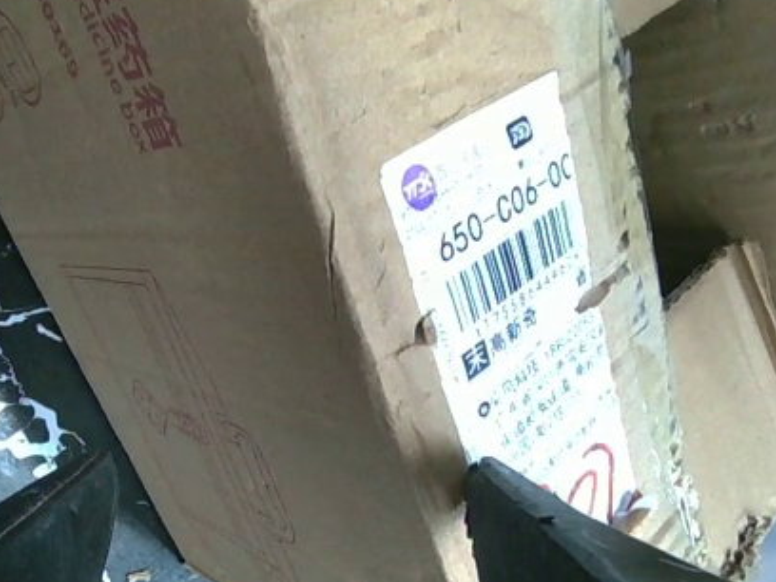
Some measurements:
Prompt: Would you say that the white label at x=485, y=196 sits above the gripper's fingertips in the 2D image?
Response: Yes.

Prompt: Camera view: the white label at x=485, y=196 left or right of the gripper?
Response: I'm going with right.

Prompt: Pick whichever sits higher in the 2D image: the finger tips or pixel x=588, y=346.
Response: In the 2D image, pixel x=588, y=346 appears higher than the finger tips.

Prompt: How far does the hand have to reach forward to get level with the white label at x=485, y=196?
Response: Around 3.2 cm to go.

